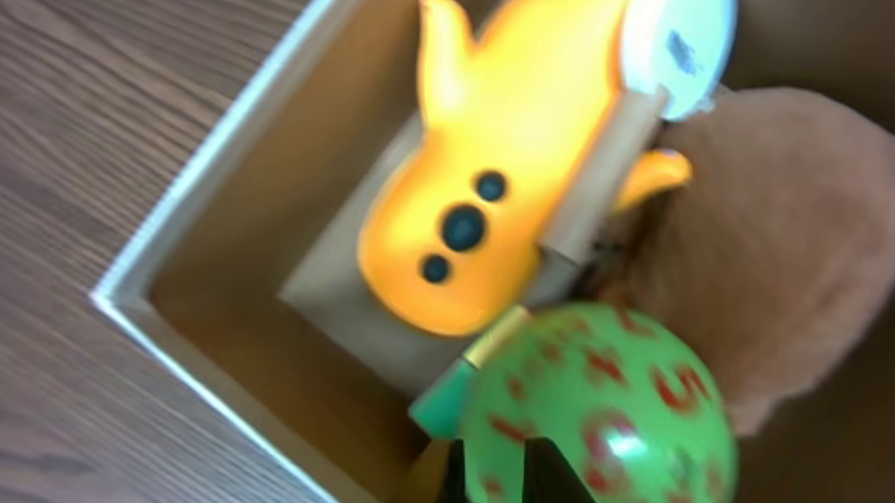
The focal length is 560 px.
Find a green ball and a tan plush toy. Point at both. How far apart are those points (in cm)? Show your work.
Green ball: pixel (594, 382), depth ~ 11.9 cm
Tan plush toy: pixel (762, 259), depth ~ 14.1 cm
Gap across the image ~ 5.4 cm
Depth gap = 14.1 - 11.9 = 2.2 cm
Straight-line distance = sqrt(gap across the image**2 + depth gap**2) = sqrt(5.4**2 + 2.2**2) = 5.8 cm
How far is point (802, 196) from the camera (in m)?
0.142
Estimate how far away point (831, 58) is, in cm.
17.0
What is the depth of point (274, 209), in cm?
18.0
